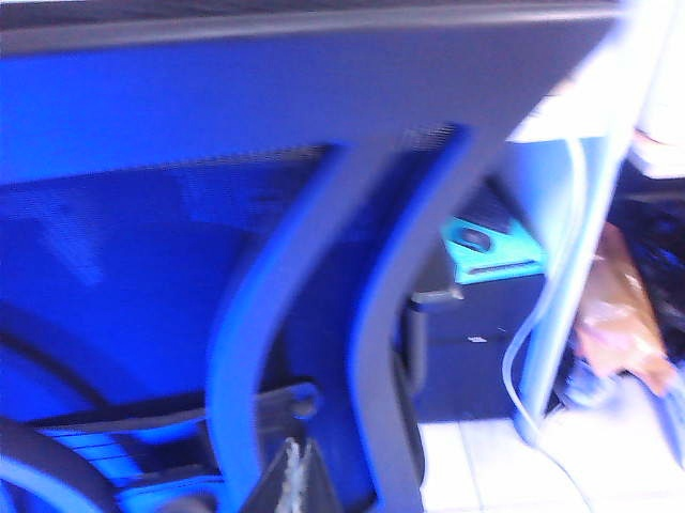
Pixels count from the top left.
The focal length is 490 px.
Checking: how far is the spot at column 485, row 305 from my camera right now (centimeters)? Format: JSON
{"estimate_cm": 95.0}
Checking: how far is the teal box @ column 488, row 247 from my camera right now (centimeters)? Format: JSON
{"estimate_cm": 91.2}
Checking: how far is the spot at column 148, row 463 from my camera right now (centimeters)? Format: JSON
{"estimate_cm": 45.6}
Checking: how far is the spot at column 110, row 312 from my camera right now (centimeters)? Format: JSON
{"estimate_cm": 32.1}
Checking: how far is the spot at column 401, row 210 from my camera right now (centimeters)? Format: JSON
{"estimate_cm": 26.0}
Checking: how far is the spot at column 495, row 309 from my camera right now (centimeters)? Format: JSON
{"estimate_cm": 95.8}
